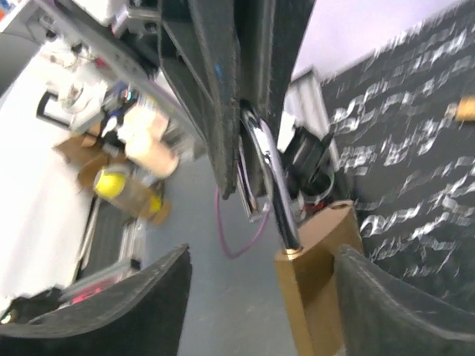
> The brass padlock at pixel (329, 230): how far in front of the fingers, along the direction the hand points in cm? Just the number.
0.7
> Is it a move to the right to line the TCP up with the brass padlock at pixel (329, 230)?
yes
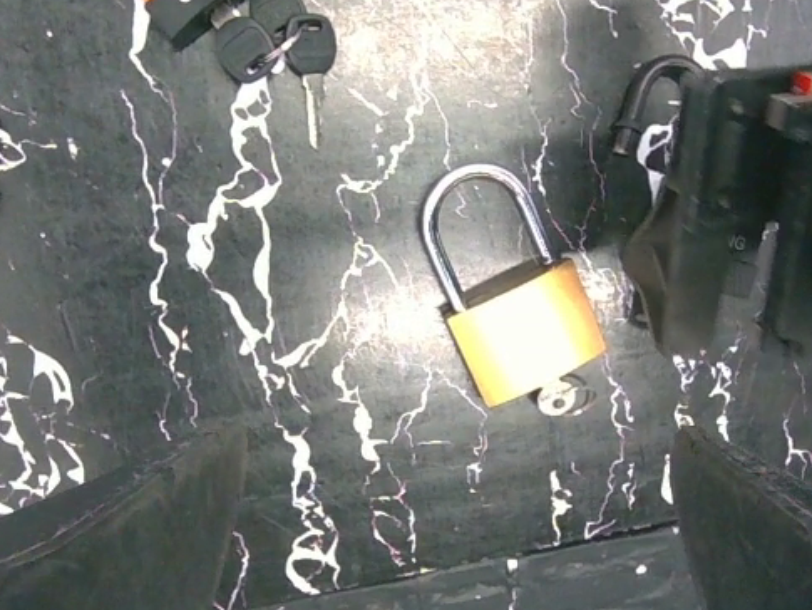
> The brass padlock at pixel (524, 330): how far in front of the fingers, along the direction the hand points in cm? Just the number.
14.5
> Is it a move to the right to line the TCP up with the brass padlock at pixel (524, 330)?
yes
